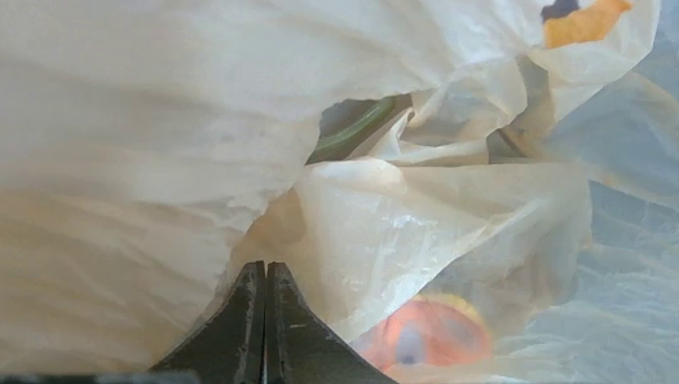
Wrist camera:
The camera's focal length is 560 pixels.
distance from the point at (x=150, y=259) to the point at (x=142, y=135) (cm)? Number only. 3.3
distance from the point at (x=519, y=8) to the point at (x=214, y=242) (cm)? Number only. 11.4
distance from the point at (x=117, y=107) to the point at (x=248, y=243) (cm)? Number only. 5.1
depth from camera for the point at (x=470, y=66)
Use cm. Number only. 17.1
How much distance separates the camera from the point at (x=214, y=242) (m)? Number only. 0.148
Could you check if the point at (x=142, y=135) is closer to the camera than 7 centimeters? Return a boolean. False
